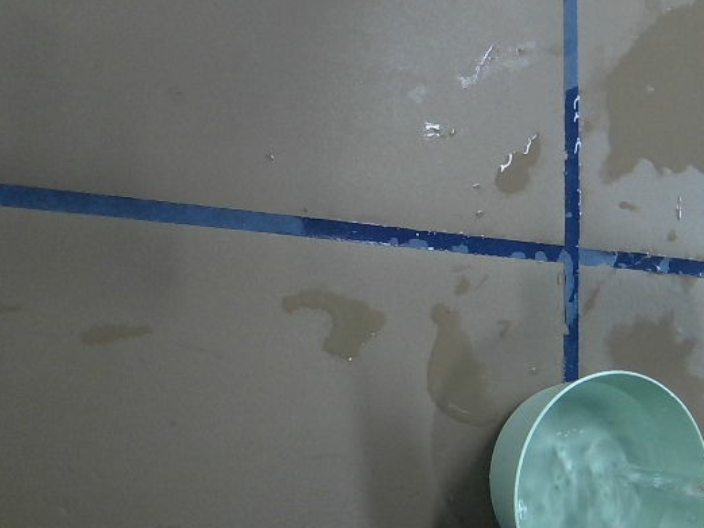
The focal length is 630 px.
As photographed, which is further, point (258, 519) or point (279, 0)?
point (279, 0)

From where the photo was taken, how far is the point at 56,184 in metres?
0.285

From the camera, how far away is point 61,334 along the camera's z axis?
0.279 m

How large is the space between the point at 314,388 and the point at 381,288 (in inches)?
2.42

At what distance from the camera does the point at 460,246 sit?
34.2cm

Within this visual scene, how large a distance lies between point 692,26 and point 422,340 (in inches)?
11.18

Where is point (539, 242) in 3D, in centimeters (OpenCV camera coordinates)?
(10.8, -1.2, 35.7)

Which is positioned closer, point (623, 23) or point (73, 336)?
point (73, 336)

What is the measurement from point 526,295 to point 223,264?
0.168 metres

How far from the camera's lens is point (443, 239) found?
0.339 m

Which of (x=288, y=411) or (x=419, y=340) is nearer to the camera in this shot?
(x=288, y=411)

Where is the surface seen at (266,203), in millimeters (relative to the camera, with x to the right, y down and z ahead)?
(-42, -30, 312)

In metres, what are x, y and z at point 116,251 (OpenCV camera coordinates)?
(-0.107, -0.005, 0.289)

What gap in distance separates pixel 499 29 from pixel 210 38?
165 mm

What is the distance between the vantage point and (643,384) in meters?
0.322

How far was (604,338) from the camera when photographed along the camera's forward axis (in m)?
0.364

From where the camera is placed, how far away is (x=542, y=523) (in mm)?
329

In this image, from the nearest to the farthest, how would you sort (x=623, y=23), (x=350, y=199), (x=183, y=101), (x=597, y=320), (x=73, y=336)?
(x=73, y=336) < (x=183, y=101) < (x=350, y=199) < (x=597, y=320) < (x=623, y=23)

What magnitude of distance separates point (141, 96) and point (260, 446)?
0.174 m

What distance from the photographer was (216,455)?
294 mm

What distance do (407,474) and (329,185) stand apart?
0.153 meters

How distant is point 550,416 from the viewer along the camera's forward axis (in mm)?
337

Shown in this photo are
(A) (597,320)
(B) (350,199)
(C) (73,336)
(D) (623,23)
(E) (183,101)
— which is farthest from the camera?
(D) (623,23)
